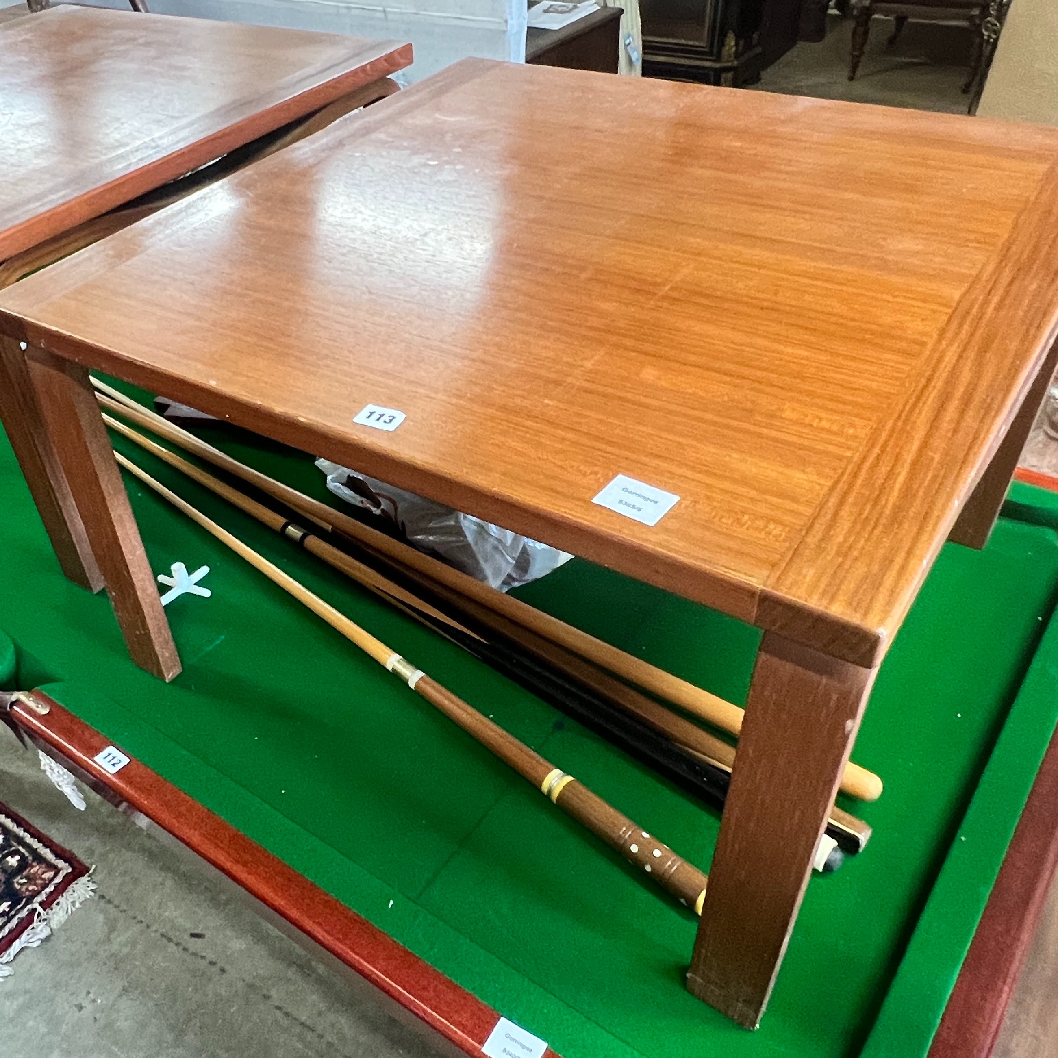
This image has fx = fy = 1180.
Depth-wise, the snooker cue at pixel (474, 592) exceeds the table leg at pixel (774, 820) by 2.2 feet.
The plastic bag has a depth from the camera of 6.0 feet.
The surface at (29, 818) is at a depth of 7.7 feet.
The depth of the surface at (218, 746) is 5.3 feet.
